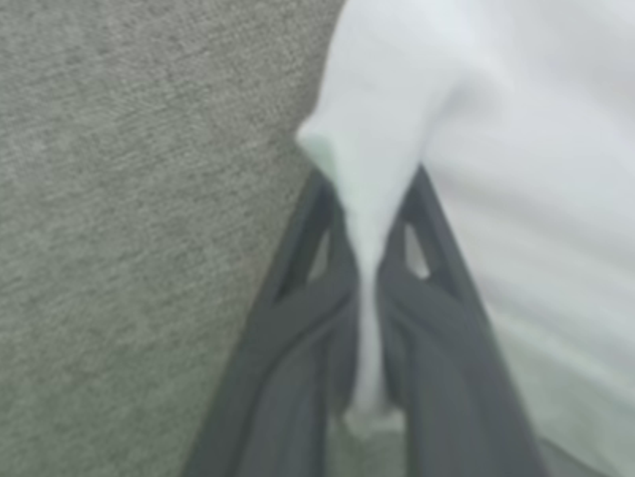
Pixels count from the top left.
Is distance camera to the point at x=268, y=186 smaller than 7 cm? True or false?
False
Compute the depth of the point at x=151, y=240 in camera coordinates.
13.6 cm
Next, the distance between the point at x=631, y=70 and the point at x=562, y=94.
1.0 cm
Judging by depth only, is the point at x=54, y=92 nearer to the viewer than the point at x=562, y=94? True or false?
False
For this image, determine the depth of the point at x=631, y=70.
10.5 cm
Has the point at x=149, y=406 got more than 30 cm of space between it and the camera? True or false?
False
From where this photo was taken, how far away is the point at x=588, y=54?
10.6 cm
